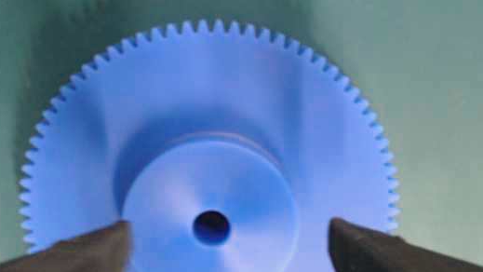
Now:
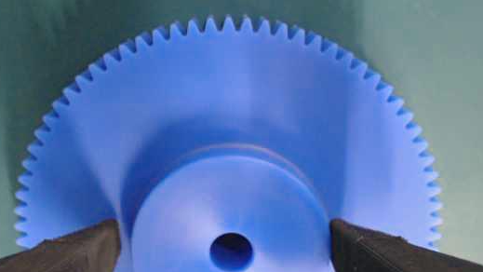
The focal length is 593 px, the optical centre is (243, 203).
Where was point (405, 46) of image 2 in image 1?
[359, 41]
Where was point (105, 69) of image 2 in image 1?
[96, 69]
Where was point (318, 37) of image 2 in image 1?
[281, 36]
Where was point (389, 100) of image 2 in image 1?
[346, 89]
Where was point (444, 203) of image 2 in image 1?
[400, 181]
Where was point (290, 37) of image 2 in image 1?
[257, 36]
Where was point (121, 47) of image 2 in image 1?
[109, 49]
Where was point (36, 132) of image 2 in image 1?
[37, 126]
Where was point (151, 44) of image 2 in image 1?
[135, 46]
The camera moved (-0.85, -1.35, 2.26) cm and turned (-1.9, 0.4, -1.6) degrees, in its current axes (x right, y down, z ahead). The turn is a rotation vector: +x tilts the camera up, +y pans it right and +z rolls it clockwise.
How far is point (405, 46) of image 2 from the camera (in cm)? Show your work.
Same point in image 1: (359, 41)
Lens distortion: small
Without the rotation = (359, 41) rotated by (1.9, -0.4, 1.6) degrees = (361, 23)
Disparity in x = 361 - 405 = -44 px
Pixels from centre = 361 - 243 = 118 px
Depth = (focal length * move right - pixels from centre * move ahead) / disparity = (593 * (-0.85) - 118 * 2.26) / (-44) = (-504.05 - 266.68) / (-44) = -770.73 / (-44) = 17.5 cm
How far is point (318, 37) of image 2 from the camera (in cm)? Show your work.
Same point in image 1: (281, 36)
Lens distortion: small
Without the rotation = (281, 36) rotated by (1.9, -0.4, 1.6) degrees = (282, 16)
Disparity in x = 282 - 318 = -36 px
Pixels from centre = 282 - 243 = 39 px
Depth = (focal length * move right - pixels from centre * move ahead) / disparity = (593 * (-0.85) - 39 * 2.26) / (-36) = (-504.05 - 88.14) / (-36) = -592.19 / (-36) = 16.4 cm
